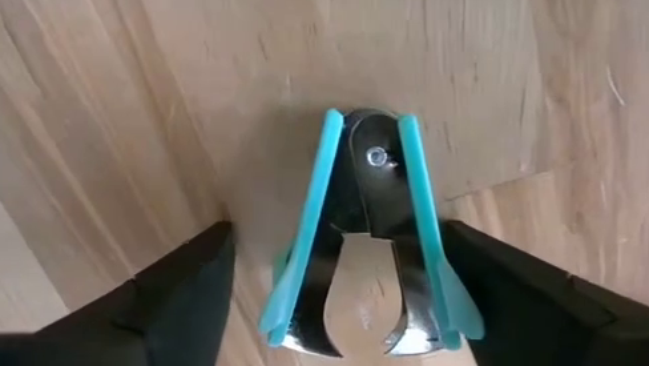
> Give the 3D distance separating pixel x=24, y=17 and the teal staple remover at x=370, y=206. No need to be exact. Write numbers in words.
Eight centimetres
> i need the depth for the teal staple remover at x=370, y=206
No need to be exact. Write numbers in words.
Nine centimetres
> What depth does the camera see pixel x=261, y=103 at? No need to be exact. Write numbers in words.
Nine centimetres
> How much distance separates the camera from pixel x=463, y=292? No need to be exact. Write numbers in words.
Nine centimetres
> How far away from the viewer does pixel x=479, y=0 sit? No need to be exact. Write numbers in words.
Nine centimetres
> How far away from the viewer does pixel x=100, y=32 sit? No need to be exact. Write numbers in words.
Nine centimetres
> Is pixel x=495, y=288 out past 14 centimetres from the camera?
No
